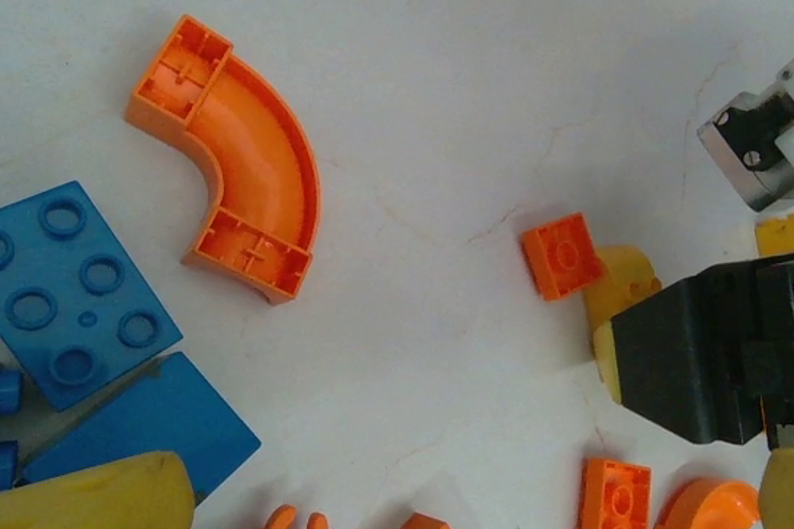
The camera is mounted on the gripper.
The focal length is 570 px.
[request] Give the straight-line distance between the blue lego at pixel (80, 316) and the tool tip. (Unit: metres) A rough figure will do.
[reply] Estimated at 0.11 metres.
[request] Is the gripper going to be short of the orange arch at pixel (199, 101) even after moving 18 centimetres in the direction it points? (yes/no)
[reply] No.
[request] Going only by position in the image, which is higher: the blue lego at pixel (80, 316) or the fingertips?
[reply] In the image, the blue lego at pixel (80, 316) appears higher than the fingertips.
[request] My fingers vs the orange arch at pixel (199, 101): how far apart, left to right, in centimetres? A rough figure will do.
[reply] Best guess: 8 centimetres left.
